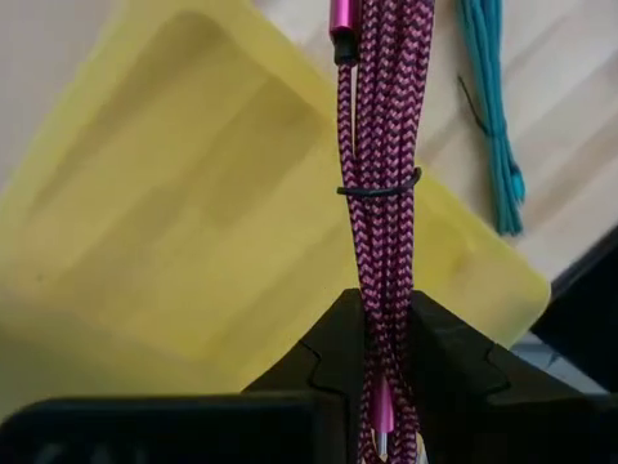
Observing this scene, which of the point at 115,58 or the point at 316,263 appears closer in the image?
the point at 115,58

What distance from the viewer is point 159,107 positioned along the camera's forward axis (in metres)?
0.198

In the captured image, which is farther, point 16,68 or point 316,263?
point 316,263

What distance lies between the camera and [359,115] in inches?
3.65

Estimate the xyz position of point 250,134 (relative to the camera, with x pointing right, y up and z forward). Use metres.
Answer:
(-0.029, 0.049, 0.215)

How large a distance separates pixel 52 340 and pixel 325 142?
0.586 feet

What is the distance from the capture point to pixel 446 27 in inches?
8.66

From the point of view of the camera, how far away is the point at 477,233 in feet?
0.913

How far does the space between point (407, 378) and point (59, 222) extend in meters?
0.184

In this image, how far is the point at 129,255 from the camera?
8.84 inches

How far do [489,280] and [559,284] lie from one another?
12.3 centimetres

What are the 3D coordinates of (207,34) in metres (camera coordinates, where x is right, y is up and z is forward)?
(-0.045, 0.088, 0.191)

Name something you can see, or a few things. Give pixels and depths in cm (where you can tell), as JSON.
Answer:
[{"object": "black tie", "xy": [379, 190]}, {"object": "maroon braided cable", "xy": [379, 154]}, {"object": "yellow bin", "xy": [175, 221], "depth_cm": 22.4}]

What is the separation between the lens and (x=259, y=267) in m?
0.250

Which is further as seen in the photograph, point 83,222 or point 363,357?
point 83,222

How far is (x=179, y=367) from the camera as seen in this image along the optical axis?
0.870 ft

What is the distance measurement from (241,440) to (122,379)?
254 mm

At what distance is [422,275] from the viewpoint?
11.40 inches
